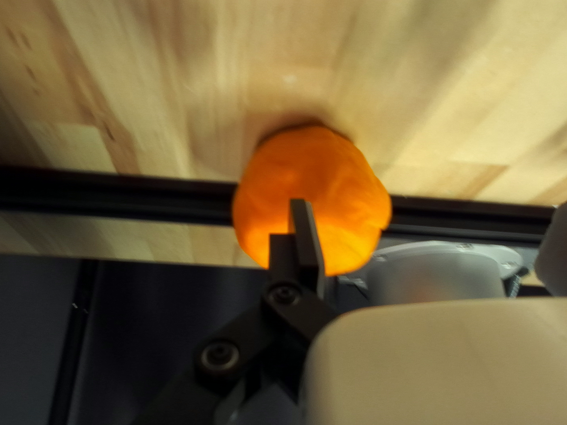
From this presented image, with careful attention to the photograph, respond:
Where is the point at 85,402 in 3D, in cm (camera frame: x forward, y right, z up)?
(58.2, -28.4, -27.3)

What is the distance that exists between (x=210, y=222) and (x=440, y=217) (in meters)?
0.141

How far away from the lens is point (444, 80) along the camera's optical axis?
0.563 feet

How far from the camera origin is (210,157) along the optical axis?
22.2cm

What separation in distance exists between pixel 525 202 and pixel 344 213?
0.153 meters

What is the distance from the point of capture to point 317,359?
0.072m

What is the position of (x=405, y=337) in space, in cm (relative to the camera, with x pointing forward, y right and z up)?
(7.3, 2.1, -2.1)

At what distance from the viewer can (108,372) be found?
1.962 feet

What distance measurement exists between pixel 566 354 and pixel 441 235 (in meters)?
0.223

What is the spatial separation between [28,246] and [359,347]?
0.358 meters

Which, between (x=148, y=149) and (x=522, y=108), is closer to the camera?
(x=522, y=108)

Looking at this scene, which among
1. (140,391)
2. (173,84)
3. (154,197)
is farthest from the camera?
(140,391)

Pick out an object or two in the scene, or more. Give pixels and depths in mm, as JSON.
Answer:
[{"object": "black rail", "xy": [116, 193], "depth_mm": 237}]

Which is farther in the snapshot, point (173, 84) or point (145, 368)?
point (145, 368)

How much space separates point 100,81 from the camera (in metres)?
0.171

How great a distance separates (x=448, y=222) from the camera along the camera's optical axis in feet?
0.915

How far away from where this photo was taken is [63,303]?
0.574 m

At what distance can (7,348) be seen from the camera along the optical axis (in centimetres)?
44.1
